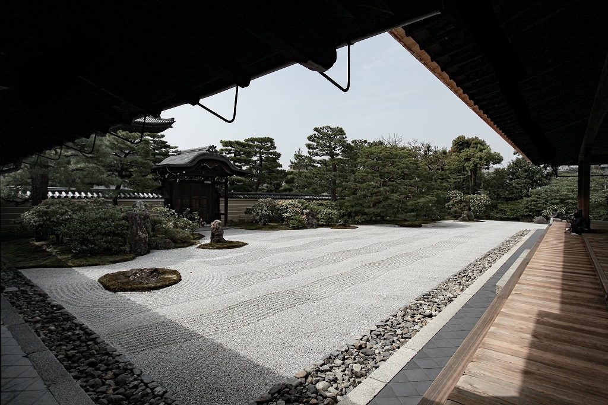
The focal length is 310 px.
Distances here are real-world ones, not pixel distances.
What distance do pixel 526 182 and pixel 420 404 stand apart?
86.7ft

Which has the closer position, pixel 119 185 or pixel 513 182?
pixel 119 185

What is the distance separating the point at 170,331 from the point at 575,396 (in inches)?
141

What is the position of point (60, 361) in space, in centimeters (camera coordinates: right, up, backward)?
(-226, -148, -292)

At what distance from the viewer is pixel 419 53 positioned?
2.66 metres

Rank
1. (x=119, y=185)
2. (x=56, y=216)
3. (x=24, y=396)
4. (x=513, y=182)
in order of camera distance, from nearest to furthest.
(x=24, y=396), (x=56, y=216), (x=119, y=185), (x=513, y=182)

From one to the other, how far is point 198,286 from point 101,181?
6998 millimetres

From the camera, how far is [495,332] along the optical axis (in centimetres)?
269

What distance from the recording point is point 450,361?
2354mm

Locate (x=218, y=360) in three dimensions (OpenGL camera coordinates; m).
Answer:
(-0.80, -1.48, -2.95)

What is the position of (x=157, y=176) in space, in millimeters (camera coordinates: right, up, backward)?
(-7104, 1254, -15258)

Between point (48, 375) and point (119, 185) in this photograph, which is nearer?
point (48, 375)

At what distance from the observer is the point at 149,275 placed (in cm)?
565

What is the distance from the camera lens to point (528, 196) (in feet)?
74.5

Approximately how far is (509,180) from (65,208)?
27033mm

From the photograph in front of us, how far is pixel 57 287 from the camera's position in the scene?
16.8 ft

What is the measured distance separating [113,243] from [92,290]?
10.2 feet

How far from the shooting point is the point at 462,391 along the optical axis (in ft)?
6.63

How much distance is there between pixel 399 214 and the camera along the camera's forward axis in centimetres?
1698

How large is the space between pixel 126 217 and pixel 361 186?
38.7 ft

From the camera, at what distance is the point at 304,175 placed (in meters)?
18.7

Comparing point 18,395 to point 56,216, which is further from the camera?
point 56,216

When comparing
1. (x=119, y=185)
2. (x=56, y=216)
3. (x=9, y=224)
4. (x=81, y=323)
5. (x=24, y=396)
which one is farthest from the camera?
(x=119, y=185)
